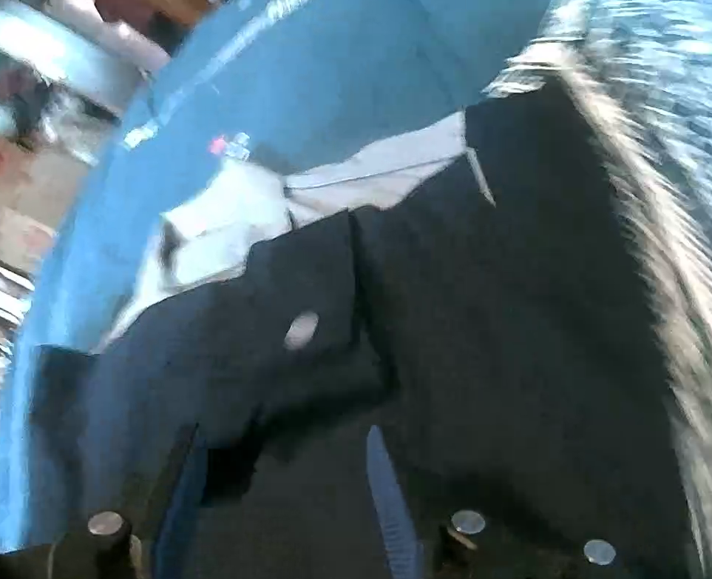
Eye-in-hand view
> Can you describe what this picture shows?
A gripper reaches toward a dark garment with a pale lining, lying on blue fabric, with blurry clutter in the upper left corner.
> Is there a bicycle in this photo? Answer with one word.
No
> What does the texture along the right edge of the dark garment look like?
It looks fuzzy and streaked, like pale fringe or fur.
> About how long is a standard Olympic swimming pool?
50 metres
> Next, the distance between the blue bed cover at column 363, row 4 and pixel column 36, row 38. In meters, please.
2.43 m
